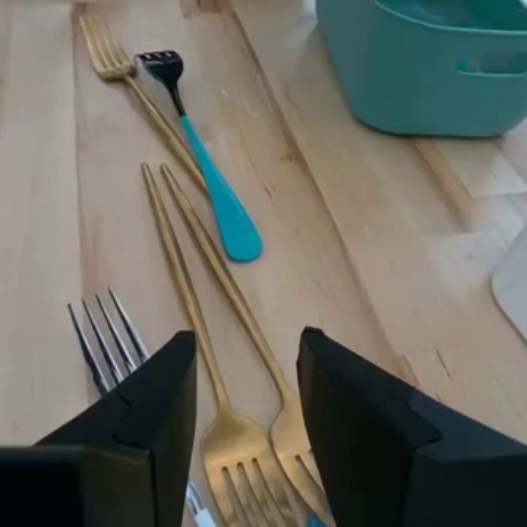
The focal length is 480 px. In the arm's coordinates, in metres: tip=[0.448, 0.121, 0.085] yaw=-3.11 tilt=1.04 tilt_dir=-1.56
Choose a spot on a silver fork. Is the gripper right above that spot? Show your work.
Silver fork: at (95, 375)
Going straight down, the gripper lands at: (225, 465)
Gap right in the picture: about -0.055 m
Gap up in the picture: about 0.036 m
Picture right, in the arm's axes = (cos(yaw), sin(yaw)) = (cos(-3.11), sin(-3.11)) = (-1.000, -0.032)
Picture up, in the arm's axes = (-sin(yaw), cos(yaw)) = (0.032, -1.000)
Move = gap right * picture right + gap up * picture up = -0.055 * (-1.000, -0.032) + 0.036 * (0.032, -1.000) = (0.056, -0.034) m
Goal = tip + move = (0.448, 0.121) + (0.056, -0.034) = (0.504, 0.087) m
Distance to move = sqrt(0.056^2 + (-0.034)^2) = 0.066 m
Lined up (within 0.02 m)? 0.066 >= 0.02, so no
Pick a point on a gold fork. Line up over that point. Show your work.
Gold fork: at (234, 444)
Going straight down, the gripper lands at: (225, 465)
Gap right in the picture: about 0.003 m
Gap up in the picture: about 0.008 m
Picture right, in the arm's axes = (cos(yaw), sin(yaw)) = (cos(-3.11), sin(-3.11)) = (-1.000, -0.032)
Picture up, in the arm's axes = (-sin(yaw), cos(yaw)) = (0.032, -1.000)
Move = gap right * picture right + gap up * picture up = 0.003 * (-1.000, -0.032) + 0.008 * (0.032, -1.000) = (-0.003, -0.008) m
Goal = tip + move = (0.448, 0.121) + (-0.003, -0.008) = (0.445, 0.113) m
Distance to move = sqrt((-0.003)^2 + (-0.008)^2) = 0.009 m
Already lined up (within 0.02 m)? 0.009 < 0.02, so yes
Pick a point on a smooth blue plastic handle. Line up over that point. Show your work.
Smooth blue plastic handle: at (242, 239)
Going straight down, the gripper lands at: (225, 465)
Gap right in the picture: about 0.011 m
Gap up in the picture: about 0.113 m
Picture right, in the arm's axes = (cos(yaw), sin(yaw)) = (cos(-3.11), sin(-3.11)) = (-1.000, -0.032)
Picture up, in the arm's axes = (-sin(yaw), cos(yaw)) = (0.032, -1.000)
Move = gap right * picture right + gap up * picture up = 0.011 * (-1.000, -0.032) + 0.113 * (0.032, -1.000) = (-0.007, -0.113) m
Goal = tip + move = (0.448, 0.121) + (-0.007, -0.113) = (0.441, 0.008) m
Distance to move = sqrt((-0.007)^2 + (-0.113)^2) = 0.113 m
Already lined up (within 0.02 m)? 0.113 >= 0.02, so no
